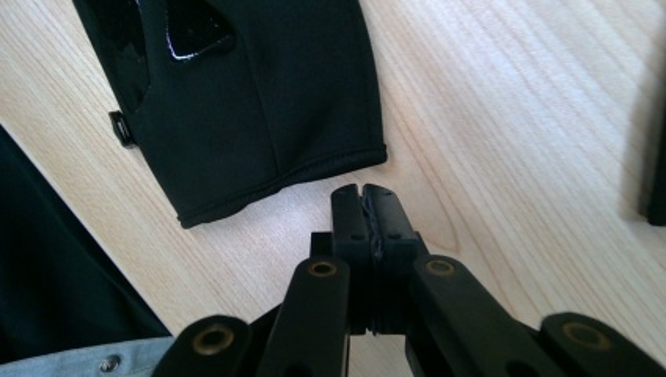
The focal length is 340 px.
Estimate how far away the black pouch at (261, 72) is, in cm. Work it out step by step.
Actual size ≈ 10.1 cm
Opposite edges: (112, 120), (368, 39)
Size in the image = √((368 - 112)² + (120 - 39)²) = 269 px
Depth = focal length · actual size / size in the image = 340 · 10.1 / 269 = 12.8 cm
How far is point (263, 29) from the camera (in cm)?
12.0
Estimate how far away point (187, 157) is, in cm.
13.0
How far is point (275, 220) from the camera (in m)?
0.136
